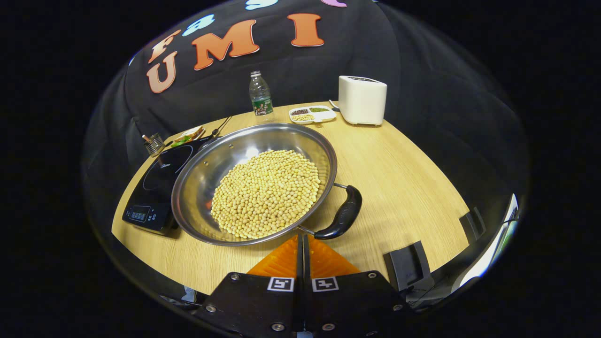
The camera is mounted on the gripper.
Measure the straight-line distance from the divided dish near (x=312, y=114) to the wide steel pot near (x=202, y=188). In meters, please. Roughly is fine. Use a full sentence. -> The straight-line distance between the divided dish near (x=312, y=114) and the wide steel pot near (x=202, y=188) is 0.42 m.
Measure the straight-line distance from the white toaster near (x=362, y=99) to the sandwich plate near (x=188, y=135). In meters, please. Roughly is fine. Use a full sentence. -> The straight-line distance between the white toaster near (x=362, y=99) and the sandwich plate near (x=188, y=135) is 0.64 m.
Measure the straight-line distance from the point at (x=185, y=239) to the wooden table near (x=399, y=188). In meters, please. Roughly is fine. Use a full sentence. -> The straight-line distance between the point at (x=185, y=239) and the wooden table near (x=399, y=188) is 0.40 m.
